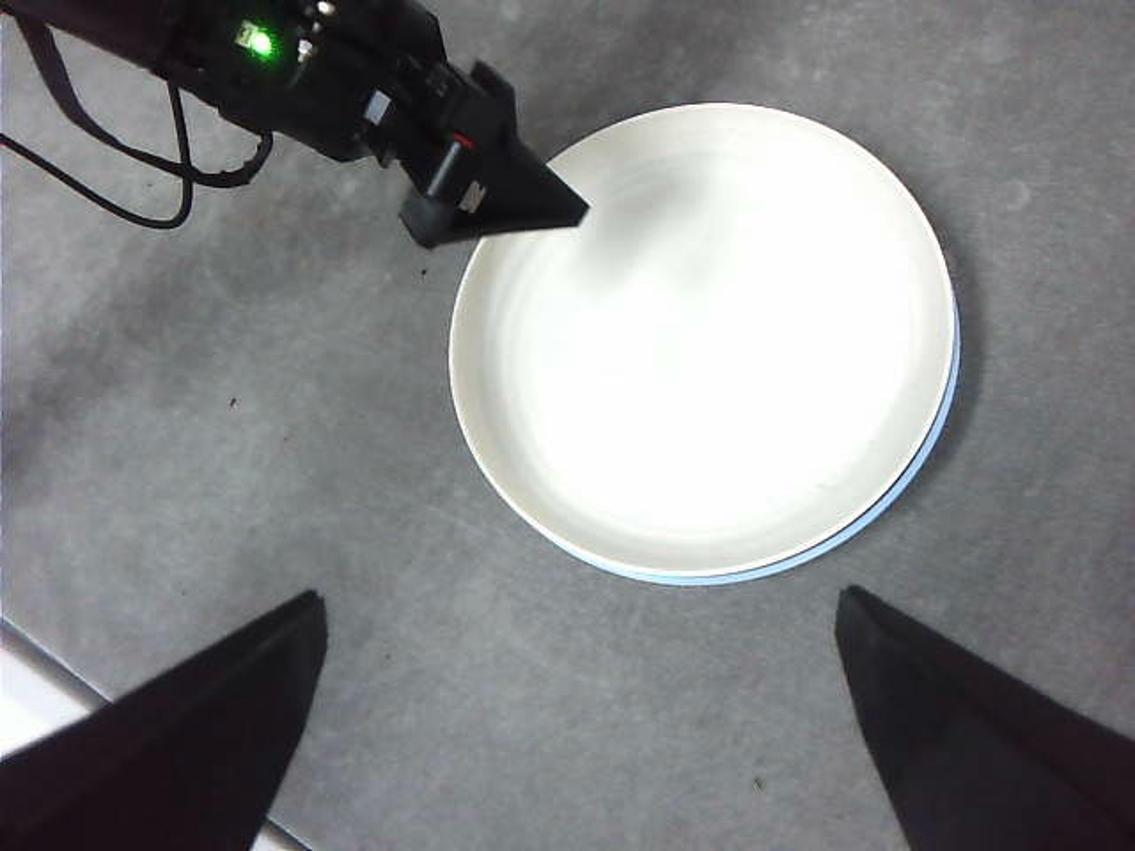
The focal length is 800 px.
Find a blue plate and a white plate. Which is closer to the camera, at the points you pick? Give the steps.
Blue plate: at (923, 449), depth ~ 29.3 cm
White plate: at (701, 337), depth ~ 35.5 cm
Depths: 29.3 < 35.5
Closer: blue plate
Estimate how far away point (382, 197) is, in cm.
43.6
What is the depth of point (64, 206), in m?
0.513
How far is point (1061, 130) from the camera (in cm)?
34.4
